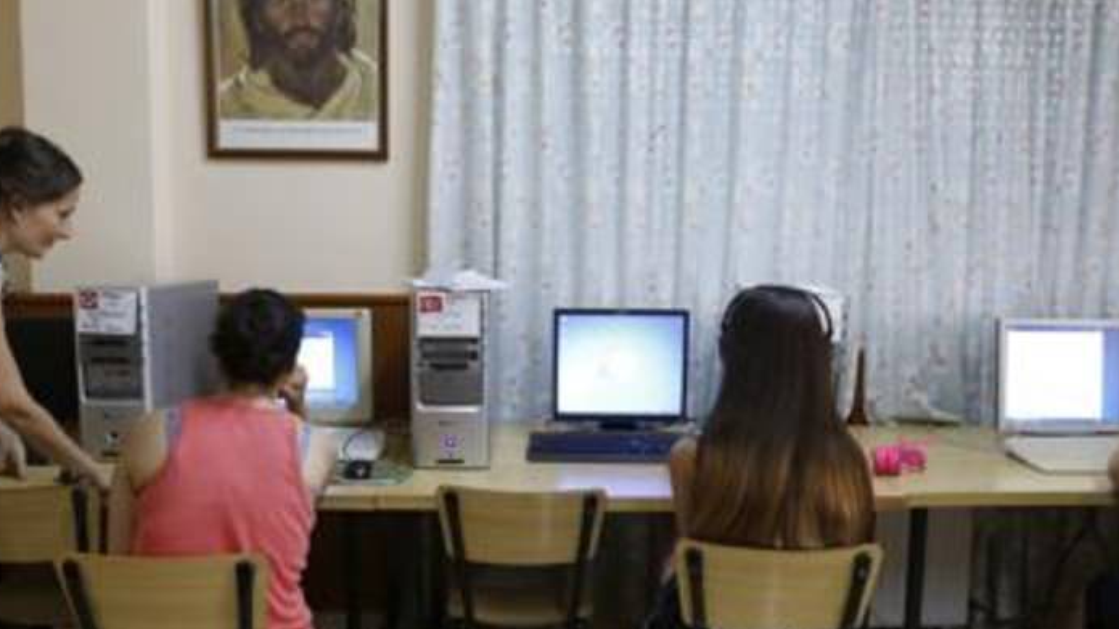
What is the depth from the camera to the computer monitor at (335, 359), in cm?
319.7
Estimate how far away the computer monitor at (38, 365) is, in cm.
305.3
